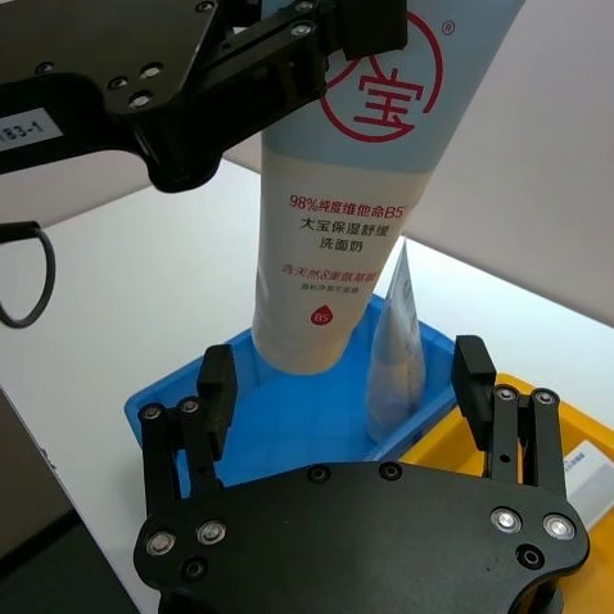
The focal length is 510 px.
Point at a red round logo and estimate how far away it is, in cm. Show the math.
Location: (375, 102)
Edges: (340, 131), (440, 46)
Size in pixels = sqrt((440 - 340)**2 + (131 - 46)**2) = 131 px
True size ~ 3.4 cm
Distance = focal length * true size / size in pixels = 510 * 3.4 / 131 = 13.2 cm
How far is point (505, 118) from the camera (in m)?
0.517
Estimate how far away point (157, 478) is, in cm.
14.0
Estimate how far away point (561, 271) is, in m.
0.549
